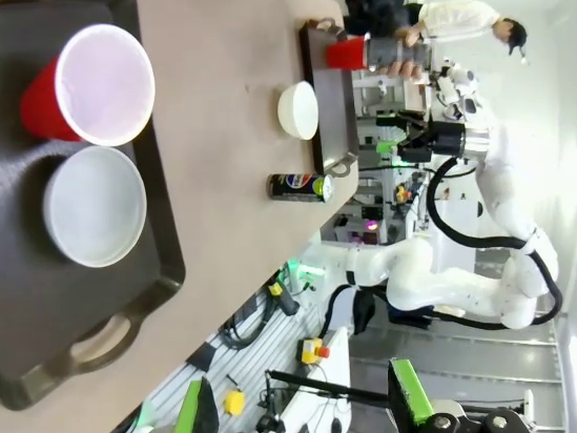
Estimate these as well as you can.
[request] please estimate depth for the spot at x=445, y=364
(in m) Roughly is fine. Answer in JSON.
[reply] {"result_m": 3.7}
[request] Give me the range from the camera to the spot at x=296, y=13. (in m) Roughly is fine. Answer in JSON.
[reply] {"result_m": 0.8}
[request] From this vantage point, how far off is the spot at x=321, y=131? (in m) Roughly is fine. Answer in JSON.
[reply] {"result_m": 0.9}
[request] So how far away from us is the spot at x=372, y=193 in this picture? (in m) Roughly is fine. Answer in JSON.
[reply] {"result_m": 2.9}
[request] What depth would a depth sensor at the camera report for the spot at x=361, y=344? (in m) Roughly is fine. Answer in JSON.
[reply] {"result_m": 4.1}
